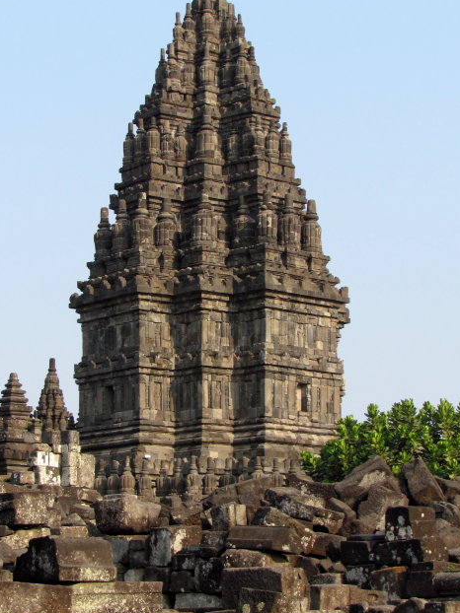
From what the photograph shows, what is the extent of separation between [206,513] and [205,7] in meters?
35.8

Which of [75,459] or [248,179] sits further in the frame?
[248,179]

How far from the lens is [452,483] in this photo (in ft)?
131

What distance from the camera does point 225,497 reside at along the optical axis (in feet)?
127

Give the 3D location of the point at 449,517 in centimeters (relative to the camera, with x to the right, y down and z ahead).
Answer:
(425, 410, 3431)

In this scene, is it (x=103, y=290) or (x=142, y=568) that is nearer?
(x=142, y=568)

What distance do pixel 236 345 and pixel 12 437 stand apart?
29.9 ft

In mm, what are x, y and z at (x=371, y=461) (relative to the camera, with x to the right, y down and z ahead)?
(3390, 3721, 42400)

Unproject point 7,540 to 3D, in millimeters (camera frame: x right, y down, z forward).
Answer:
(-3308, 3484, 26319)

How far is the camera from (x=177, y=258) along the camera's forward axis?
59940 millimetres

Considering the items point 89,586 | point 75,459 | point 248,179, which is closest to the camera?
point 89,586

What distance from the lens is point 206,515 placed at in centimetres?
3296

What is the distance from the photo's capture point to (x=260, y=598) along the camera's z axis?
21.9 metres

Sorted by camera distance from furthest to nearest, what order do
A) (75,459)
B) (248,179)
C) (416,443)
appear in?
(248,179)
(416,443)
(75,459)

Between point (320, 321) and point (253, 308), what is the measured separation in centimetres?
256

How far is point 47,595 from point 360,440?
32267 mm

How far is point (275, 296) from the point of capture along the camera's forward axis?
58.2 m

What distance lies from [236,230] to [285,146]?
404 centimetres

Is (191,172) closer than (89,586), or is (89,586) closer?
(89,586)

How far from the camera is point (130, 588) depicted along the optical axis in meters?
21.8

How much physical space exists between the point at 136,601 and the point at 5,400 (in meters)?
34.5

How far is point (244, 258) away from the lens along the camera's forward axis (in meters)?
59.5

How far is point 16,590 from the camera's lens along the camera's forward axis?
20772 mm
